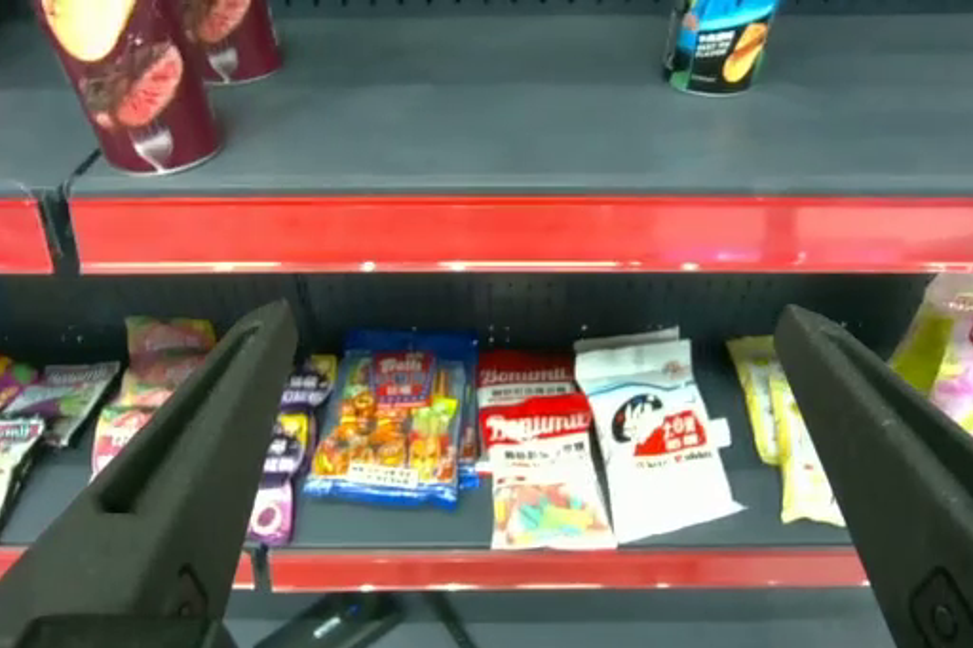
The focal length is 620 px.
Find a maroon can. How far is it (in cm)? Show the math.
Location: (120, 37)
Edges: (79, 94), (193, 58)
Size in pixels = sqrt((193 - 79)^2 + (94 - 58)^2) = 120 px
True size ≈ 6.0 cm
Depth = focal length * true size / size in pixels = 620 * 6.0 / 120 = 31.0 cm
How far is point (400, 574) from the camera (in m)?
0.627
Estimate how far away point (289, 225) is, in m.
0.333
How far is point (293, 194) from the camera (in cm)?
33.1
